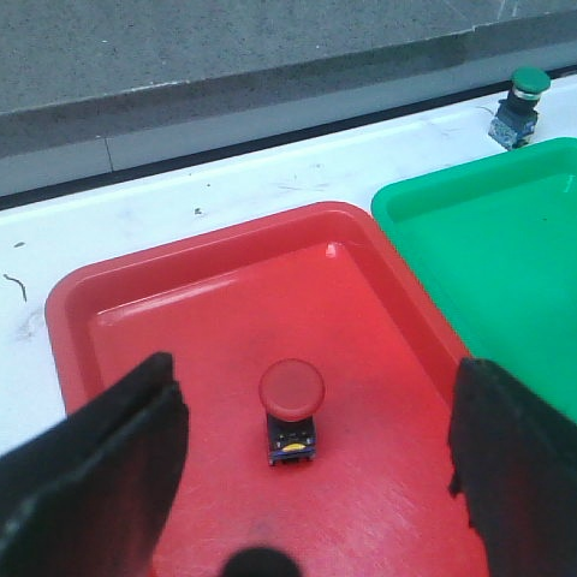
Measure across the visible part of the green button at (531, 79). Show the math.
Physical span ≈ 3.7 cm
Edges: (512, 79), (549, 79)
Span in pixels = 549 − 512 = 37 px
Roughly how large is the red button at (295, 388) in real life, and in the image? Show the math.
Physical span ≈ 3.7 cm
Edges: (263, 404), (320, 376)
Span in pixels = √((320 − 263)² + (404 − 376)²) = 64 px
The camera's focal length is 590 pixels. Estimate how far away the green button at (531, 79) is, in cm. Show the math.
Depth = focal length × physical span ÷ span in pixels = 590 × 3.7 ÷ 37 = 59.0 cm
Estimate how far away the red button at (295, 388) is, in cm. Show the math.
Depth = focal length × physical span ÷ span in pixels = 590 × 3.7 ÷ 64 = 34.1 cm
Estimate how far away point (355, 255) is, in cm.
50.2
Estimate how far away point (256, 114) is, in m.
0.572
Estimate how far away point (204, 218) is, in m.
0.530
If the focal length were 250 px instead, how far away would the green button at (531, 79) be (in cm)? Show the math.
Depth = focal length × physical span ÷ span in pixels = 250 × 3.7 ÷ 37 = 25.0 cm
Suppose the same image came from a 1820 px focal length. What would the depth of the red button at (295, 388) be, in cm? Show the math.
Depth = focal length × physical span ÷ span in pixels = 1820 × 3.7 ÷ 64 = 105.2 cm
